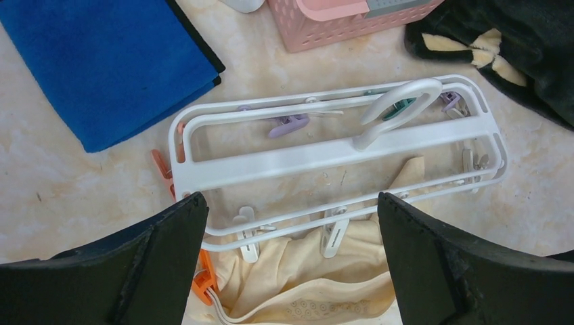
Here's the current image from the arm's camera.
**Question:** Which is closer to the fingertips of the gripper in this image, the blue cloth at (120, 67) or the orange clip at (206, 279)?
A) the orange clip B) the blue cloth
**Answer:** A

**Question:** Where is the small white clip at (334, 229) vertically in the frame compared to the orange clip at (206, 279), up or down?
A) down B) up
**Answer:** B

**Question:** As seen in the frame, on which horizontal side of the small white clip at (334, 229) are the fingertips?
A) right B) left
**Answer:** B

